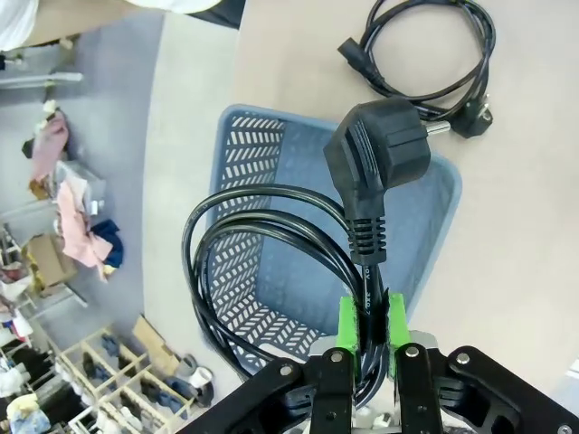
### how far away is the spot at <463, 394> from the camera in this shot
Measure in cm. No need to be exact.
8 centimetres

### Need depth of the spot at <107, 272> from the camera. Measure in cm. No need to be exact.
215 centimetres

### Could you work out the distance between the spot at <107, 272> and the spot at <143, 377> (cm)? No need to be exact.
89 centimetres

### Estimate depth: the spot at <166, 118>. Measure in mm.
1591 millimetres

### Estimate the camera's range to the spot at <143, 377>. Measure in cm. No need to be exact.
224 centimetres

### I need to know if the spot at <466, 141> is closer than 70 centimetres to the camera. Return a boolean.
true

